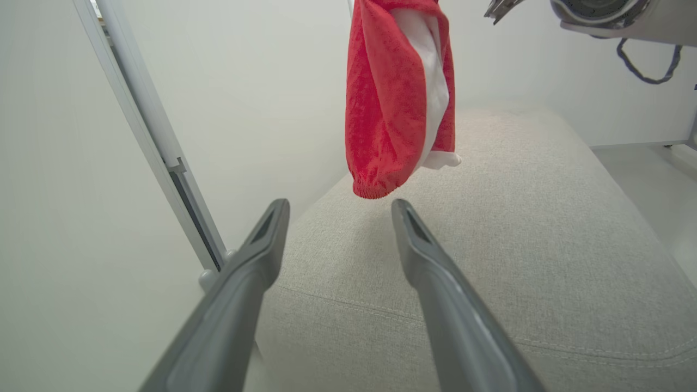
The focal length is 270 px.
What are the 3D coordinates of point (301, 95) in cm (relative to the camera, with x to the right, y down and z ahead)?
(-16.7, -32.6, 93.7)

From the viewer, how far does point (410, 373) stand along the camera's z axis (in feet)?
0.901

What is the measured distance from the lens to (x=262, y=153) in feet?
2.541

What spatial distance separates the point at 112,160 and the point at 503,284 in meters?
0.629

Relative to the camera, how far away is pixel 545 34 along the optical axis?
89.1 centimetres

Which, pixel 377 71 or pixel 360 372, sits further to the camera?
pixel 360 372

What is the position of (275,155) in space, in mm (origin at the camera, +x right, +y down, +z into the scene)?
(-229, -99, 823)

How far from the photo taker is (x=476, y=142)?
0.597 metres

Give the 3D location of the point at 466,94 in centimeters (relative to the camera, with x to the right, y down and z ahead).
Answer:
(48.4, -38.6, 109.3)

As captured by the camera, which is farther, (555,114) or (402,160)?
(555,114)

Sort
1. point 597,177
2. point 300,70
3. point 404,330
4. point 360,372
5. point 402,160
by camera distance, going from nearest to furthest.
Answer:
point 402,160
point 404,330
point 360,372
point 597,177
point 300,70

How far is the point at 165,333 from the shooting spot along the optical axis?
534 mm

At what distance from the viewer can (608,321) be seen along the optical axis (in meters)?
0.217

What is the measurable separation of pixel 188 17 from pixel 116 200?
1.380ft

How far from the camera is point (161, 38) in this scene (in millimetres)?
528

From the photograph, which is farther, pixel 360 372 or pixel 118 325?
pixel 118 325

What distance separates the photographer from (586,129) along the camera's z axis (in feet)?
3.266

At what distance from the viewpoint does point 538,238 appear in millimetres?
301

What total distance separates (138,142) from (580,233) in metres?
0.711

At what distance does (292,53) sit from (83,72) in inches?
23.21

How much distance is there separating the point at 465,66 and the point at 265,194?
2.974ft

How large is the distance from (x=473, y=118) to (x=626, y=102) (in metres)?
0.646

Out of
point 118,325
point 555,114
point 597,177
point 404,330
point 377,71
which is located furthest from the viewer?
point 555,114
